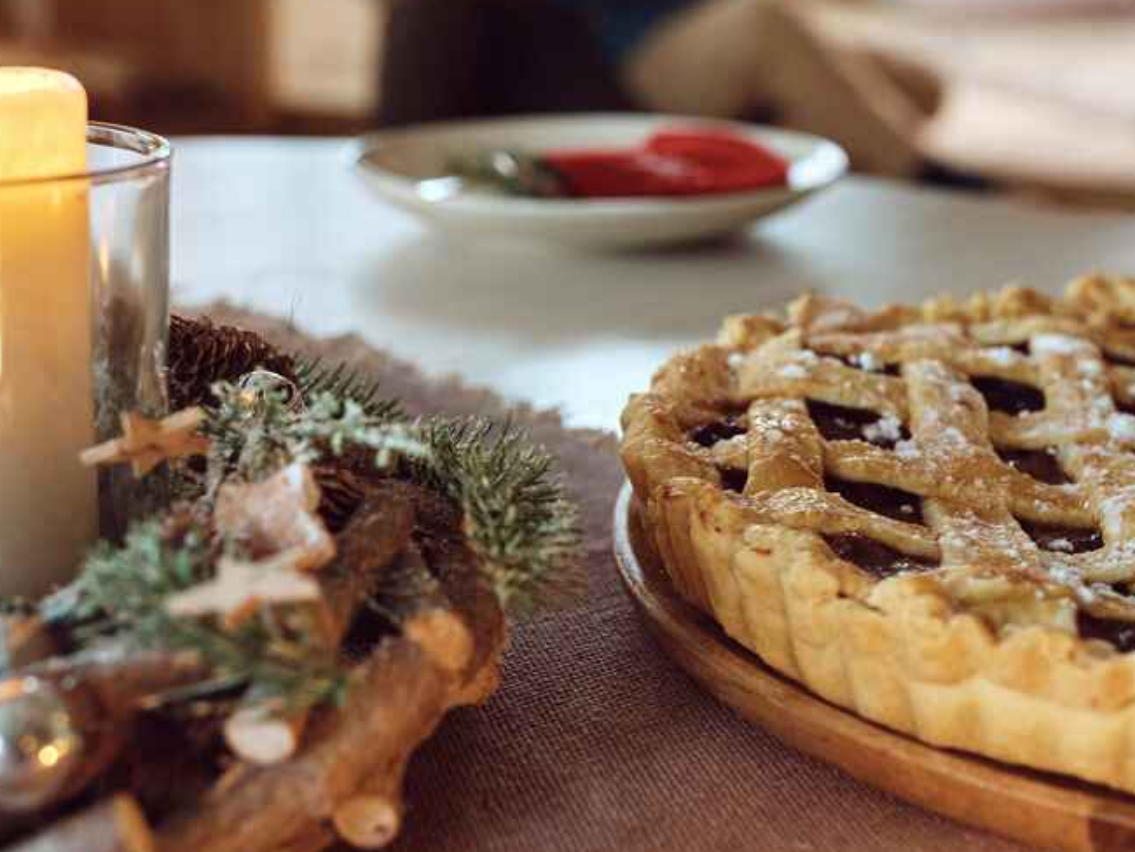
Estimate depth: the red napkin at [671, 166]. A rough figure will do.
around 113 cm
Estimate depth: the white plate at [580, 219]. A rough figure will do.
around 104 cm
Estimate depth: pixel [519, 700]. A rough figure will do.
around 64 cm
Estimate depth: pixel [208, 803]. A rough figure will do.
around 52 cm
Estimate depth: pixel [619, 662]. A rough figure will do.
around 66 cm
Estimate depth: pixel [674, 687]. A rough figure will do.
around 65 cm
